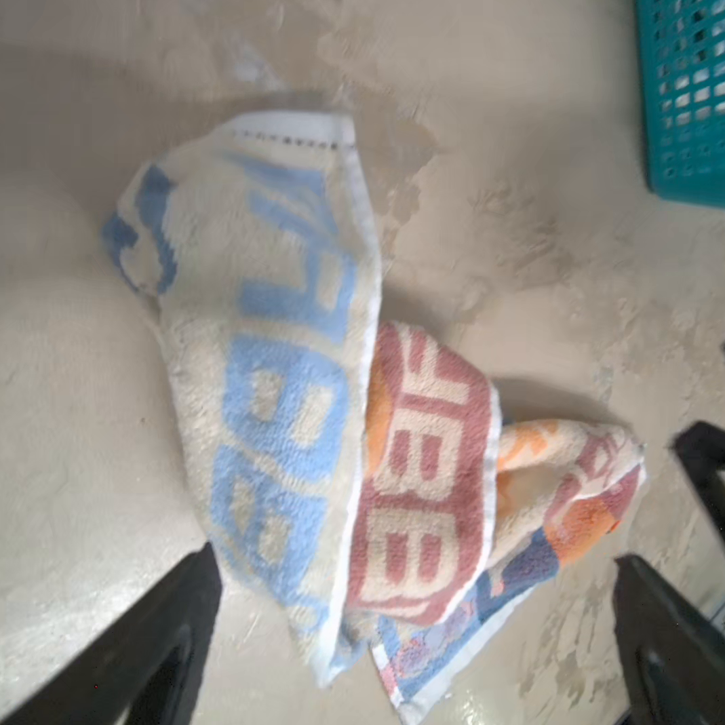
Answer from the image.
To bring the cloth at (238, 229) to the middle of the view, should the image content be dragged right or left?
right
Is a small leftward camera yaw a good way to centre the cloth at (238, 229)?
yes
